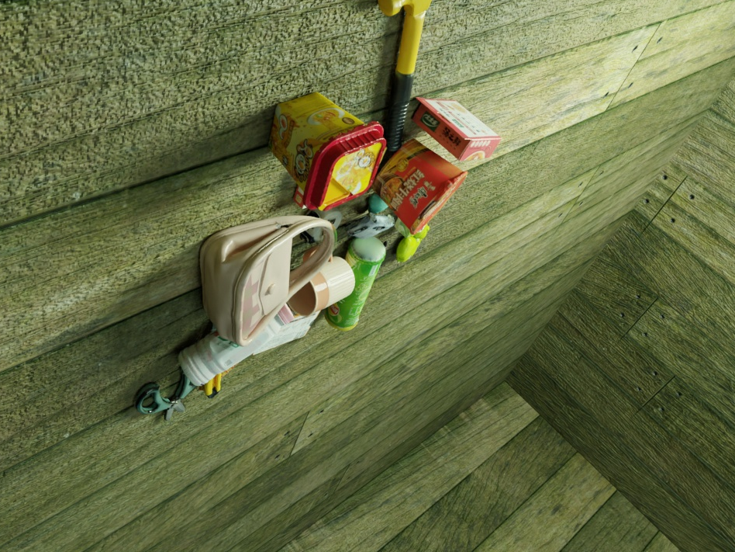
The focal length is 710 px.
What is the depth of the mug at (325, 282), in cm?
126.4
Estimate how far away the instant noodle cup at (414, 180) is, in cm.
118.5
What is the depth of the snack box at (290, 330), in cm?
129.2
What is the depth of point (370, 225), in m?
1.26
